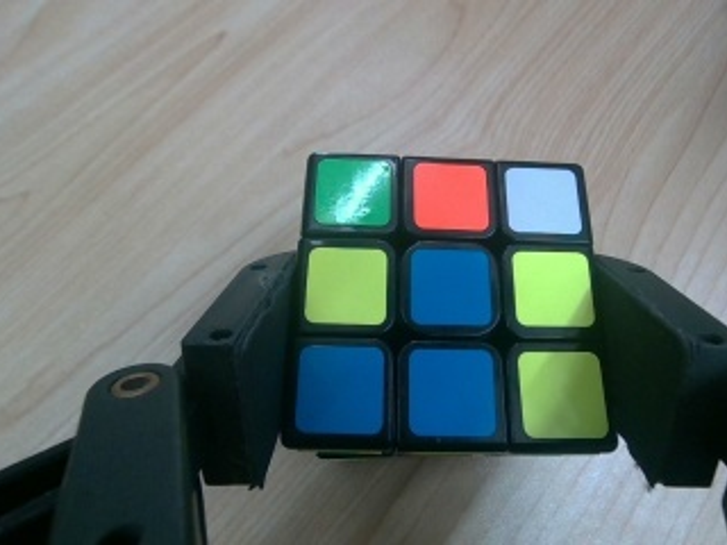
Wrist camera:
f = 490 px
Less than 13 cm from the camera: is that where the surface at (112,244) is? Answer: no
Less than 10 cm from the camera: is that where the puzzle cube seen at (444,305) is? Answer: yes
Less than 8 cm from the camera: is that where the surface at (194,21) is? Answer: no
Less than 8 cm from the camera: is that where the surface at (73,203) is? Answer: no
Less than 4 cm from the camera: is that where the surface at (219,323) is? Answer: no
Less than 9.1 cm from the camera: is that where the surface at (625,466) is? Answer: no
